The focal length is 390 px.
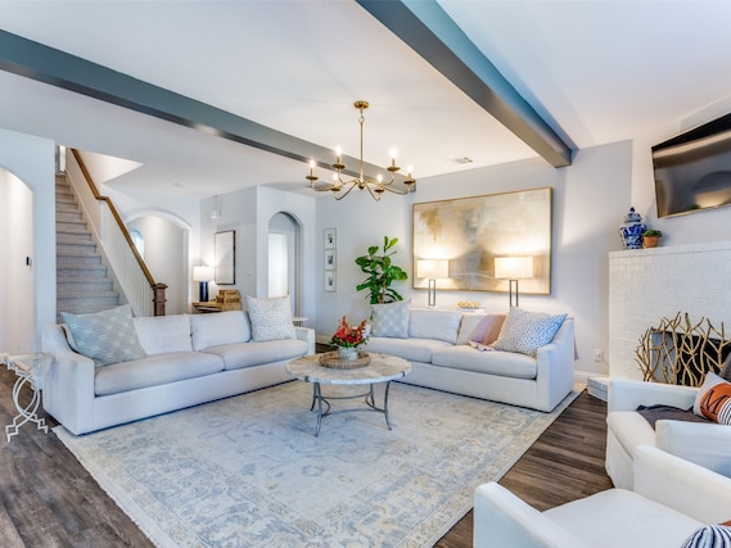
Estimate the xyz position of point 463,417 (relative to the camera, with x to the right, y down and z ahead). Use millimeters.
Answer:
(843, 1236, 3298)

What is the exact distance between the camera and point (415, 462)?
98.4 inches

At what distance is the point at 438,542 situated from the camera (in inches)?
69.4

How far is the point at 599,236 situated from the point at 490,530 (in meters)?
4.06

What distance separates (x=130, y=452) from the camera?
2662 mm

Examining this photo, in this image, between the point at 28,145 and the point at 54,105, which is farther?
the point at 28,145

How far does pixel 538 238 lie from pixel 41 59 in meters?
4.78

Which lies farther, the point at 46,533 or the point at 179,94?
the point at 179,94

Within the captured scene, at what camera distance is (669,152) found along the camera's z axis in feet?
11.5

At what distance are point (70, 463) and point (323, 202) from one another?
17.7 feet

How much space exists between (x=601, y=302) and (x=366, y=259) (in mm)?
3223

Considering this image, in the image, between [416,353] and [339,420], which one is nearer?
[339,420]

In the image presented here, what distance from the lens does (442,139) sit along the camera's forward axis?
13.4 feet

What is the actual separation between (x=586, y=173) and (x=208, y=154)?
14.6 ft

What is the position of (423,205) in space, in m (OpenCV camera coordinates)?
(0.87, -1.02, 5.73)

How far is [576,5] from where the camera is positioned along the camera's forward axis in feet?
6.68

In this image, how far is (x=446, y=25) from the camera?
6.91ft

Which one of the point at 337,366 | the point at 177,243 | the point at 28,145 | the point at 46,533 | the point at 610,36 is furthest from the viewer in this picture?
the point at 177,243

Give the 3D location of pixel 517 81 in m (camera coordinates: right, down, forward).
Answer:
(1.13, -1.44, 2.85)

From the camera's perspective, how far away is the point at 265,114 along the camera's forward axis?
11.5ft

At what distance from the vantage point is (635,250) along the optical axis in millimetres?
3698

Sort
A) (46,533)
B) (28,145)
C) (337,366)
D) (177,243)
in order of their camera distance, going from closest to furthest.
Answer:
(46,533), (337,366), (28,145), (177,243)

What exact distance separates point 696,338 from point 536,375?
4.41ft
